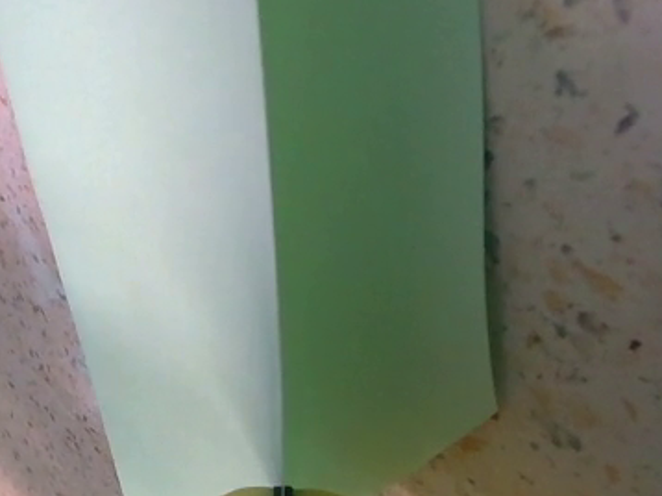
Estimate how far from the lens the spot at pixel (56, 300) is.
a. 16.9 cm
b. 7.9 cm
a.
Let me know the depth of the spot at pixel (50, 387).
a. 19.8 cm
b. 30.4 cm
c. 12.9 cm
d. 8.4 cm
a.
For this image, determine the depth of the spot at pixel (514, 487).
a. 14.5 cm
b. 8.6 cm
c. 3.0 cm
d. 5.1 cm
b.
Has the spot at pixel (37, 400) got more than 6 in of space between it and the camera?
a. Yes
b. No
a.
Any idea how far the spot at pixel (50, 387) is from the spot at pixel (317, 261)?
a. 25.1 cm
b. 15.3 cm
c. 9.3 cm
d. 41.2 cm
b.
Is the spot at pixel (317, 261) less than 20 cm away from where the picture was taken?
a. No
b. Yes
b.
